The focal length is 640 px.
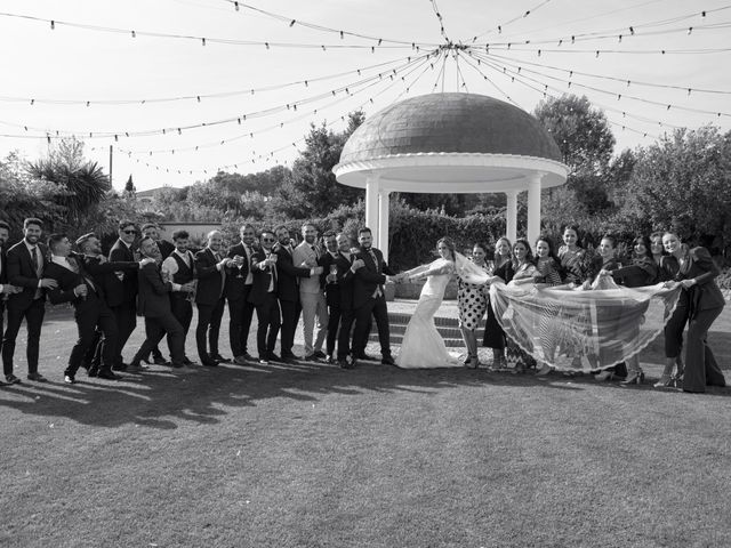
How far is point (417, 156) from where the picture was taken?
48.3 feet

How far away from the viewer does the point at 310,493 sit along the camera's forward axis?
4555mm

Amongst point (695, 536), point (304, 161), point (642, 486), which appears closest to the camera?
point (695, 536)

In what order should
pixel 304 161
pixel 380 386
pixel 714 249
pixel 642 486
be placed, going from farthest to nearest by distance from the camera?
pixel 304 161
pixel 714 249
pixel 380 386
pixel 642 486

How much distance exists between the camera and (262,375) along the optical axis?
8797 mm

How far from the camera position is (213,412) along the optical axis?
6734 mm

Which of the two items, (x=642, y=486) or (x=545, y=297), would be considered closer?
(x=642, y=486)

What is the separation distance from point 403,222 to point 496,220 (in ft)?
12.4

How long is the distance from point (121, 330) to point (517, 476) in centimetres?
621

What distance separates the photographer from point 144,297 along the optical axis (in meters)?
8.68

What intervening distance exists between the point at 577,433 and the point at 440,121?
10.5 m

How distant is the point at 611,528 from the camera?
4.02 meters

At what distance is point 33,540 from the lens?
3.80 m

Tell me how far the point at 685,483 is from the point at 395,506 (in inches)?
86.9

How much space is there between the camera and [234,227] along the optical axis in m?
29.5

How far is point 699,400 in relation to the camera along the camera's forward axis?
738cm

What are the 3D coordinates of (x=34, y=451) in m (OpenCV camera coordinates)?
(-2.79, 1.50, 5.43)

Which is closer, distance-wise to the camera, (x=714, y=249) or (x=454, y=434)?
(x=454, y=434)

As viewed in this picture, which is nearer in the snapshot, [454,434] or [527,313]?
[454,434]

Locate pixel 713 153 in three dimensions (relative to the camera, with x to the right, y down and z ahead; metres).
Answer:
(16.04, -5.56, 29.72)

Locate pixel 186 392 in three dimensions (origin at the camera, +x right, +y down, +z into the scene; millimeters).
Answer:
(-2146, 1419, 7734)

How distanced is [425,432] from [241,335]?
4689mm

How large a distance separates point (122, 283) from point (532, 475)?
20.3ft
